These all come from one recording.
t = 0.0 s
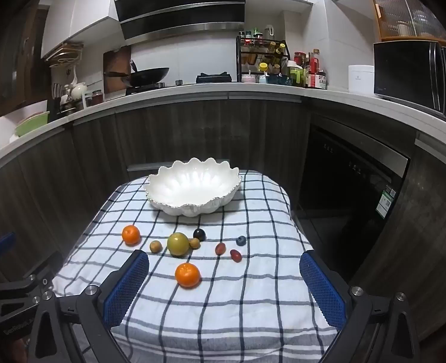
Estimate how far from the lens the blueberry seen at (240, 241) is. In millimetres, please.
Approximately 367 millimetres

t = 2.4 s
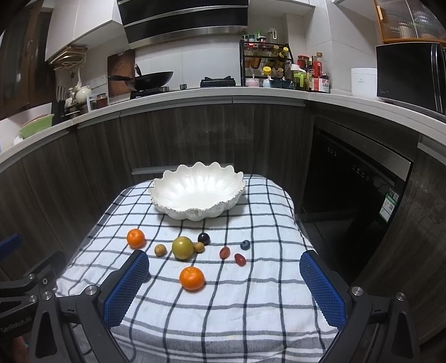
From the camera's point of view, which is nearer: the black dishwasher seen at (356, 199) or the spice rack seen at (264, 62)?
The black dishwasher

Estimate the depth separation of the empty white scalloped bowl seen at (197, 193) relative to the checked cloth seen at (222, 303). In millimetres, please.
Approximately 336 millimetres

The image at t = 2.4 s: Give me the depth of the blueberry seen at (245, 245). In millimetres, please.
Approximately 368 millimetres

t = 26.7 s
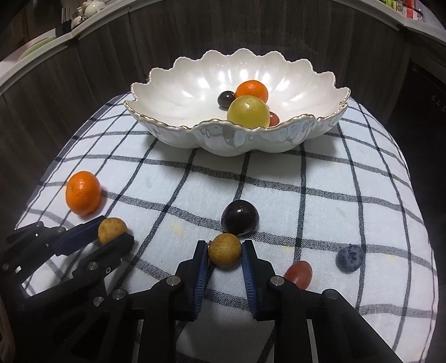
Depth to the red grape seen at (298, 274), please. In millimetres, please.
Approximately 100 millimetres

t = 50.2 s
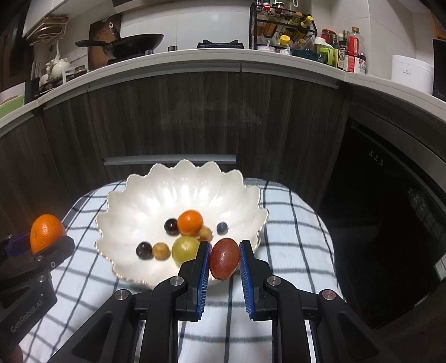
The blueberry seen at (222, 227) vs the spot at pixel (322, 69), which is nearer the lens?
The blueberry seen at (222, 227)

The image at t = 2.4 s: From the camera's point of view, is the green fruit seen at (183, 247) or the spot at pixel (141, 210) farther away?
The spot at pixel (141, 210)

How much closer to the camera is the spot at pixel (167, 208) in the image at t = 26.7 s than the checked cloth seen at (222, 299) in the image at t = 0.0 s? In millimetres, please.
100 millimetres

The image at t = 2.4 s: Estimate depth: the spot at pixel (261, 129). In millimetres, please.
Approximately 849 millimetres

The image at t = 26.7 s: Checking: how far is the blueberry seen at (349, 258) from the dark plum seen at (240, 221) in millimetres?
Approximately 87 millimetres

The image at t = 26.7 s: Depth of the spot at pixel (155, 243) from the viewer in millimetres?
Approximately 137 millimetres

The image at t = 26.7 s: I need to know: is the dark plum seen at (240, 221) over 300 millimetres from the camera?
No

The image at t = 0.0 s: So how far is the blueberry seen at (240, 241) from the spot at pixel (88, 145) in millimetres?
Approximately 1034 millimetres

